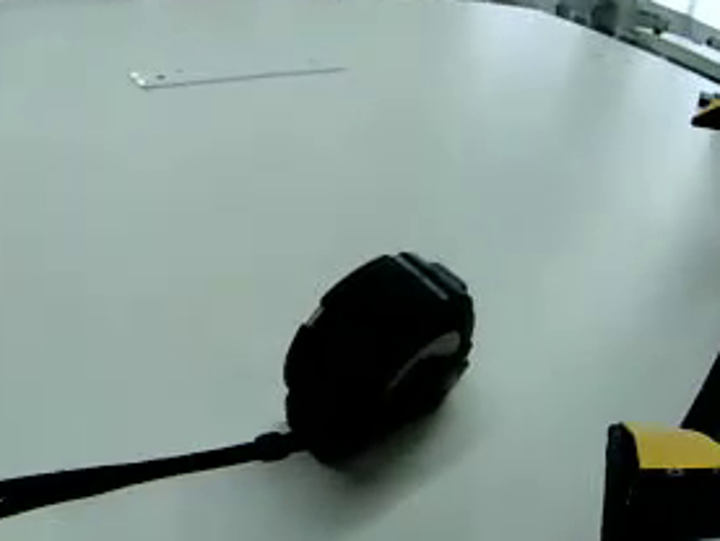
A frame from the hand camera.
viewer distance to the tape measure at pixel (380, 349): 8 inches
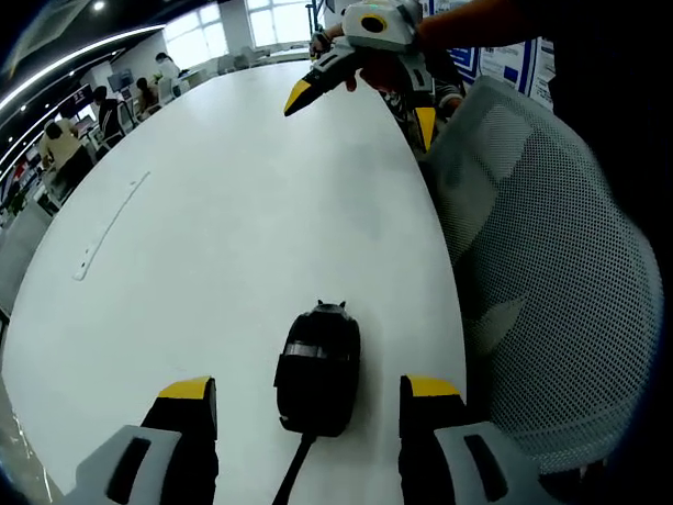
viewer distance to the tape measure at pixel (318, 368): 4 inches
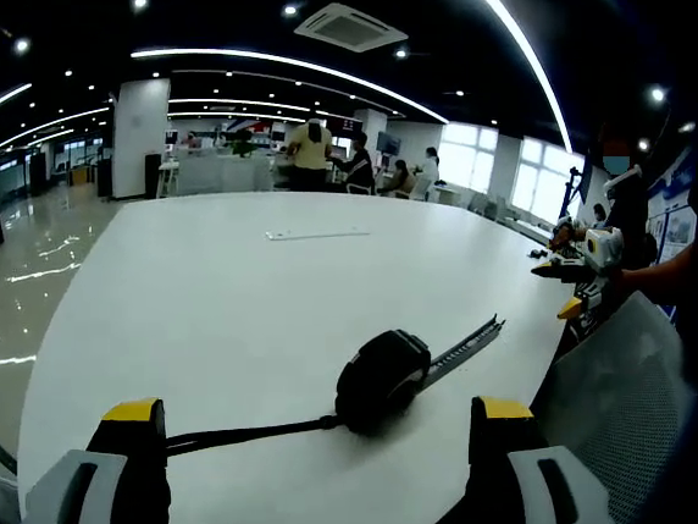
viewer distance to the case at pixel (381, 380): 7 inches
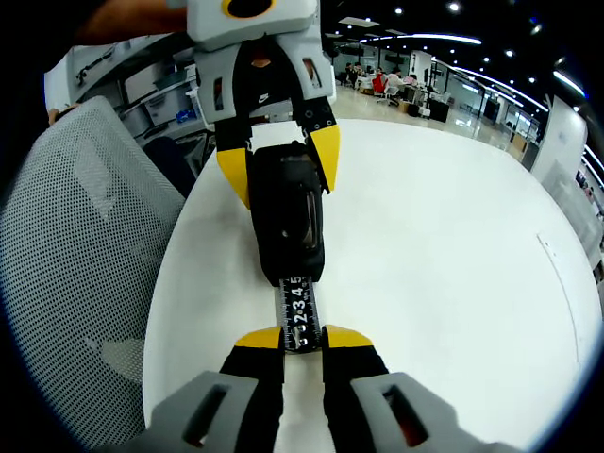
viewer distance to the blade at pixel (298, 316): 5 inches
